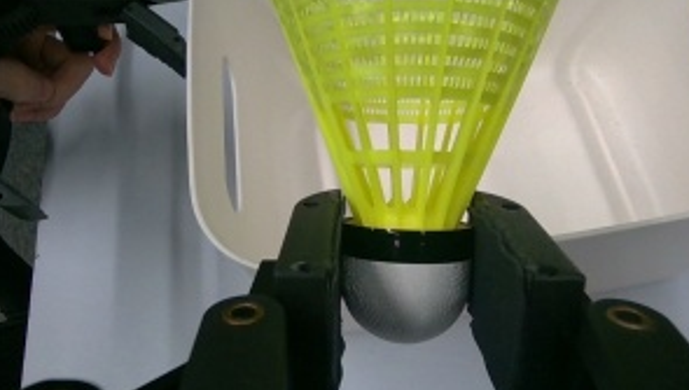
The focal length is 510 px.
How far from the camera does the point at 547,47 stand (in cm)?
35.0

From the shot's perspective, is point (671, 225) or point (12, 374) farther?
point (12, 374)

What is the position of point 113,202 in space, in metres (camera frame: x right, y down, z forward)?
(-0.155, 0.005, 0.344)

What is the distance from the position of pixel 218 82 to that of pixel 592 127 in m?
0.249

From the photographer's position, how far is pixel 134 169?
1.158 ft

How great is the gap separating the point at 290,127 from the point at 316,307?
0.881ft

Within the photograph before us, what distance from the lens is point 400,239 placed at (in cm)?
8.9

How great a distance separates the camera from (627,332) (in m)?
0.065

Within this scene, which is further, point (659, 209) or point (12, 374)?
point (12, 374)

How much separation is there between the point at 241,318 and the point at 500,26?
59mm

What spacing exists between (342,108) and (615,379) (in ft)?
0.185

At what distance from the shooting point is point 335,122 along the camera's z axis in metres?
0.089

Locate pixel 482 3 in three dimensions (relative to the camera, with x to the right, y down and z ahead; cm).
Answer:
(2.1, -3.0, 7.8)

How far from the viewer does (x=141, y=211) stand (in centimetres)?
33.9

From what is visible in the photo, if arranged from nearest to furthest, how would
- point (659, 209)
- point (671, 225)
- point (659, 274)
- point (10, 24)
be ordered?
1. point (671, 225)
2. point (10, 24)
3. point (659, 274)
4. point (659, 209)

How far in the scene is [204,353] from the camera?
0.061 metres

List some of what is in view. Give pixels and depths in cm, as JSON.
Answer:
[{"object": "shuttlecock", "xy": [414, 66], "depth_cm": 8.2}]

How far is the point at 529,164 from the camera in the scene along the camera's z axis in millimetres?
330
